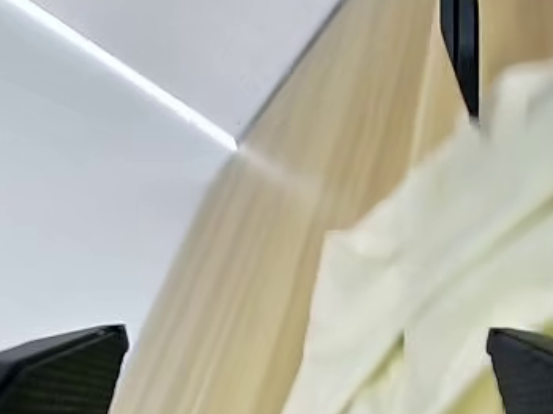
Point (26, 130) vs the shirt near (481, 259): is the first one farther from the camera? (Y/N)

Y

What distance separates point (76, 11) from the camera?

approx. 93.9 cm

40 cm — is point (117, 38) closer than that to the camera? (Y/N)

N

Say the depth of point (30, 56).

approx. 91.7 cm

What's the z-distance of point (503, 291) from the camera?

approx. 18.0 cm

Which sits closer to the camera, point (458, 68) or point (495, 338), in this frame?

point (495, 338)

